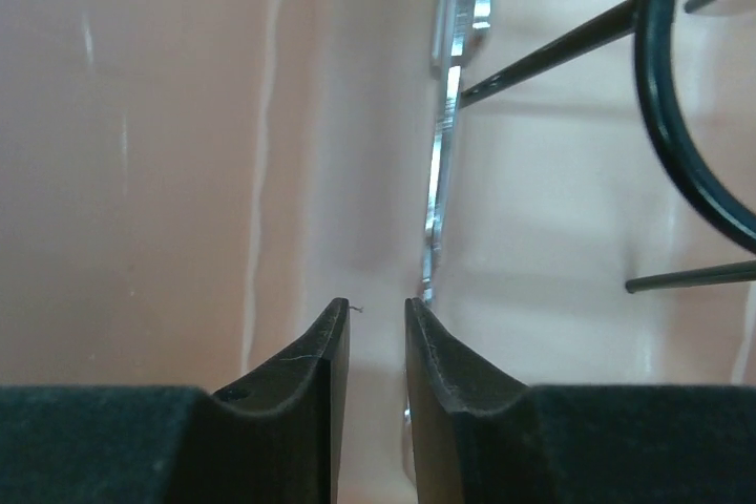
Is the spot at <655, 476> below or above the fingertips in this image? below
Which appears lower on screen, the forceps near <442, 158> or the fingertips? the fingertips
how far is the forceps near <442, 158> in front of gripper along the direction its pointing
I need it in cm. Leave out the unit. 7.7
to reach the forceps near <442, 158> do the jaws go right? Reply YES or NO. YES
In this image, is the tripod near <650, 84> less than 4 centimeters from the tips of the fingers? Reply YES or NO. NO
